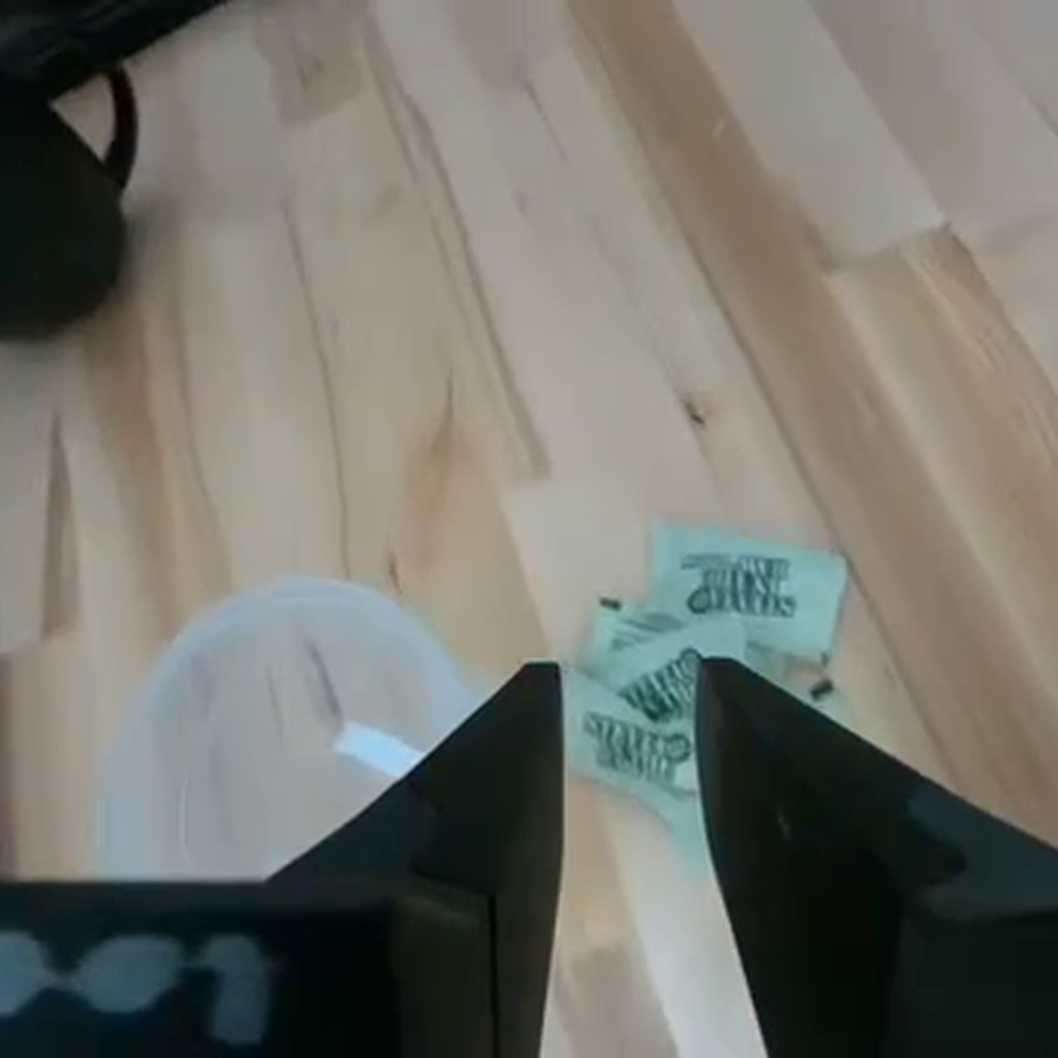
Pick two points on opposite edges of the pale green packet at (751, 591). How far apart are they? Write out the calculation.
Actual span ≈ 5.9 cm
Edges: (653, 569), (840, 611)
Apparent span = √((840 − 653)² + (611 − 569)²) = 192 px
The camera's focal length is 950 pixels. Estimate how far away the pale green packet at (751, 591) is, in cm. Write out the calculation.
Depth = focal length × actual span / apparent span = 950 × 5.9 / 192 = 29.2 cm
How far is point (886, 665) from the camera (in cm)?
27.9
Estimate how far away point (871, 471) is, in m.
0.30
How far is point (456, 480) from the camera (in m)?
0.34
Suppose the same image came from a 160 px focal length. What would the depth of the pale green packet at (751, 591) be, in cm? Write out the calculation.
Depth = focal length × actual span / apparent span = 160 × 5.9 / 192 = 4.9 cm
